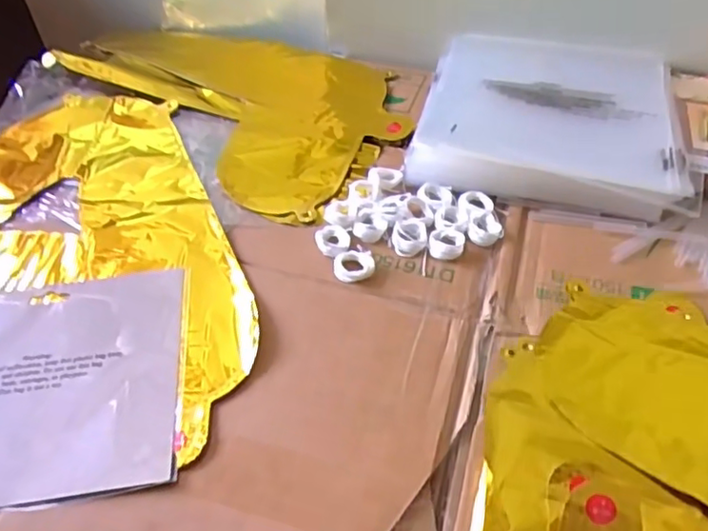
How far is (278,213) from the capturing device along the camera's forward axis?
1.708ft

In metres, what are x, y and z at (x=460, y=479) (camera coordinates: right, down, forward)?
(0.062, 0.124, 0.363)

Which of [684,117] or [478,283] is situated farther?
[684,117]

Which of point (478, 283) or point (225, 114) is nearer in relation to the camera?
point (478, 283)

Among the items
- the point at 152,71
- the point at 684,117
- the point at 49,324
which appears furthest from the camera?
the point at 152,71

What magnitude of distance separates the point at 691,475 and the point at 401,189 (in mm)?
300

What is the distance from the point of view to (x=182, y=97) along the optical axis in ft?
2.120

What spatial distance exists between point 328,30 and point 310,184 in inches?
10.11

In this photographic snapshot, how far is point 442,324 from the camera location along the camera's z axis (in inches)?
17.10

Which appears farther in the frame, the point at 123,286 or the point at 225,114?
the point at 225,114

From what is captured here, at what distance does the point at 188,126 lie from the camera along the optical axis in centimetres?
61.3

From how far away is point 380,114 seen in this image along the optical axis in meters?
0.615

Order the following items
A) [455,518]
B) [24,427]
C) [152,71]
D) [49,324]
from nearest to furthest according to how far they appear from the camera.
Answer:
[455,518] < [24,427] < [49,324] < [152,71]

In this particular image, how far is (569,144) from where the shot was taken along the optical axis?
0.528 meters

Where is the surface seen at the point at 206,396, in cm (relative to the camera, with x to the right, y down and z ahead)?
(-9.4, 8.4, 39.8)

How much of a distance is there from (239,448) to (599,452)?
0.700 ft

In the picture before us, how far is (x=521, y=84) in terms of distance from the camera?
60.7 cm

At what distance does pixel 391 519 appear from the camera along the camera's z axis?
34.6 centimetres

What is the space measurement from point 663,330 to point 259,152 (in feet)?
1.174

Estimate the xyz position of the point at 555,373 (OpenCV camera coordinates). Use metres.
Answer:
(0.129, 0.069, 0.401)

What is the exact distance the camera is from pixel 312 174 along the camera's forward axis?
54.8 centimetres

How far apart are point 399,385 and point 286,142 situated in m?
0.273

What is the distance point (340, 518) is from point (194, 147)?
37.8cm
